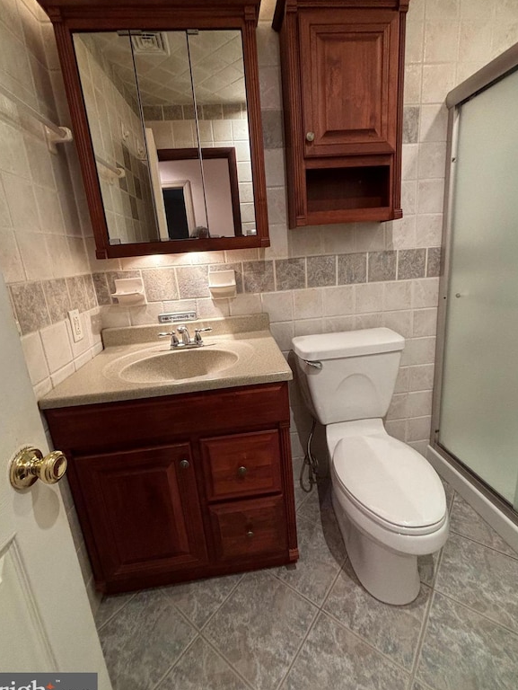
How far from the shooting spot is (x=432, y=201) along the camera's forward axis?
1.37 metres

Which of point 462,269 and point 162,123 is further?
point 462,269

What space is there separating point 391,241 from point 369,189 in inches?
10.1

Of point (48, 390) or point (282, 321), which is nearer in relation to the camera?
point (48, 390)

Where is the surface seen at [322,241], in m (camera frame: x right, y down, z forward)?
(0.28, -0.46, 1.35)

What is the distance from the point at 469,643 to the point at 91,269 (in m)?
1.85

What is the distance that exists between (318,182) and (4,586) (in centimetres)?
144

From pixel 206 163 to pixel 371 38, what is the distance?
70cm

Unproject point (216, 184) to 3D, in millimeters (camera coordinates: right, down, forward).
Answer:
(-159, -610, 1153)

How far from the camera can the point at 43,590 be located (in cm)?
54

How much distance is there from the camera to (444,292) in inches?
57.3

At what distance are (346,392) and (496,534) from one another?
0.85m

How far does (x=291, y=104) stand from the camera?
107 centimetres

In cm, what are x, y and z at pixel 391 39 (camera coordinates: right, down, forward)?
(45, -105, 101)

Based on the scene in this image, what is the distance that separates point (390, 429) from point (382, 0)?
1.76 meters

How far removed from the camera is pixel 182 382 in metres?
0.96

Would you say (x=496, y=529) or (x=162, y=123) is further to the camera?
(x=496, y=529)

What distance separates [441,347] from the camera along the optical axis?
1.54 metres

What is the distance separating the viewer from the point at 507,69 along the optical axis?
3.32 feet

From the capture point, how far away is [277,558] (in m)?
1.24

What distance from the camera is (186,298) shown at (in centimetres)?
136
